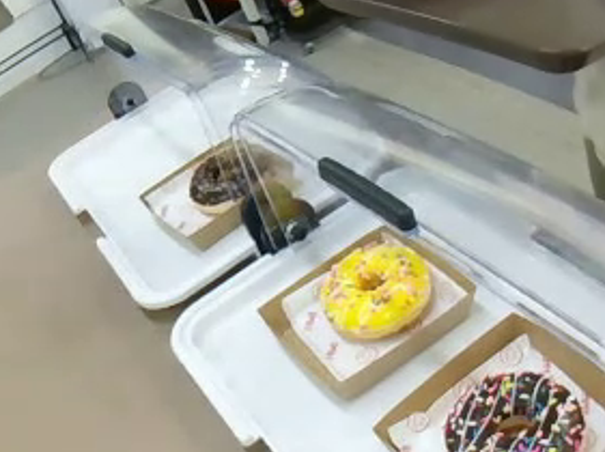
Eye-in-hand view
Using screen coordinates where y increases downward, is the dy needed to move a cursor from the sprinkled donut @ (515, 431) to the yellow donut @ (377, 291) positive or negative?
negative

If fog creeps into the image from the bottom edge, which of the sprinkled donut @ (515, 431) or the yellow donut @ (377, 291) is swallowed first?
the sprinkled donut

Which side of the frame, left or right, would you cut away to lose the sprinkled donut @ (515, 431) while keeping the yellow donut @ (377, 291)?
right

